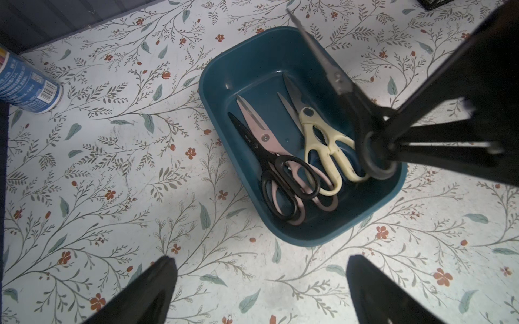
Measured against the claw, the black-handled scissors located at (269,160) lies right.
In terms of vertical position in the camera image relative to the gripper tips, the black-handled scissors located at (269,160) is further up.
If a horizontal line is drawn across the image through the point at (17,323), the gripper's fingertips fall above it.
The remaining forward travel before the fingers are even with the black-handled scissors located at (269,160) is 15.4 centimetres.
